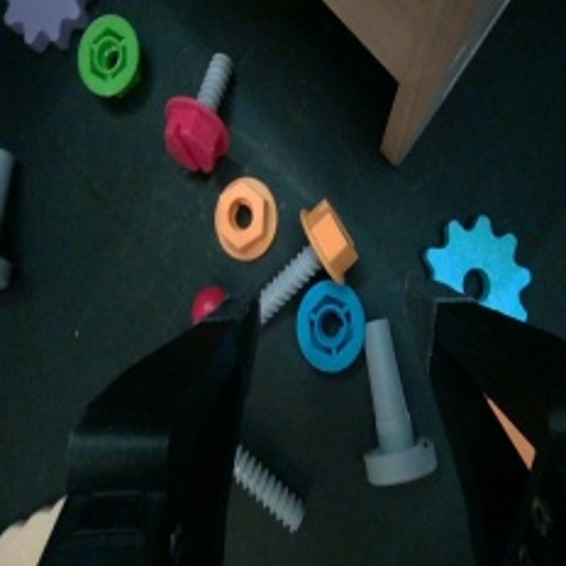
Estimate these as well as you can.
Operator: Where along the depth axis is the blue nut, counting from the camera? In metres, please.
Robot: 0.171m
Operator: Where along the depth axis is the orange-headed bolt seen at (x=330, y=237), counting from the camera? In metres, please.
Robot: 0.149m
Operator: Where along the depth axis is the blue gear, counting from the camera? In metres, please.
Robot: 0.171m
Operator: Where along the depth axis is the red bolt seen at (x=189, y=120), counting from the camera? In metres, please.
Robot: 0.153m
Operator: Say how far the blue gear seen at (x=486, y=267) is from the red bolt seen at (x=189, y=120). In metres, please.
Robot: 0.136m
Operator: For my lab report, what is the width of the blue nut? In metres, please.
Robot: 0.029m
